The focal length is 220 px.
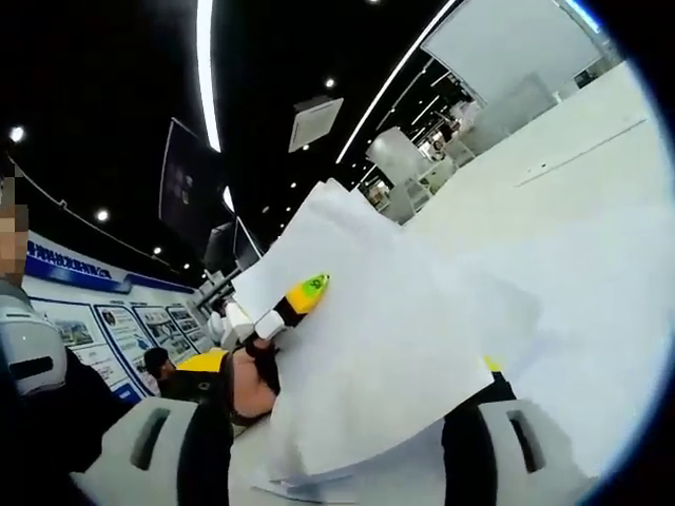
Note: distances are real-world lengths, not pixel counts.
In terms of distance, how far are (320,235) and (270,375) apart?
187mm

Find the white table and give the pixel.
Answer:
(591, 211)

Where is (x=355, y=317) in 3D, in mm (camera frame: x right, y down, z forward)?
(16, 55, 192)

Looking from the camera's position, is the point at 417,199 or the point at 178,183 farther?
the point at 417,199

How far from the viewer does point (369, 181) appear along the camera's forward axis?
510.3 cm

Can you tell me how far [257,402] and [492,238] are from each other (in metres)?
0.350

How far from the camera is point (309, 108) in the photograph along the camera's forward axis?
2.597 m

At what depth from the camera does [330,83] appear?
2609 millimetres

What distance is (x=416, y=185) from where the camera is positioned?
306.3 centimetres

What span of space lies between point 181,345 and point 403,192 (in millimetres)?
3376

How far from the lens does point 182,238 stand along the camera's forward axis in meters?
0.921

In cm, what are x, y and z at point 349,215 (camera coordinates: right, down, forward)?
(1.3, -4.6, 24.9)

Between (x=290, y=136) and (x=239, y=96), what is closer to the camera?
(x=239, y=96)

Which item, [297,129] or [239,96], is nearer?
[239,96]

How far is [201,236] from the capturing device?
0.858m

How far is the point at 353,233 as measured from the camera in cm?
24.3

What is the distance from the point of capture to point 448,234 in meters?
0.352

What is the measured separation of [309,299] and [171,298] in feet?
13.702
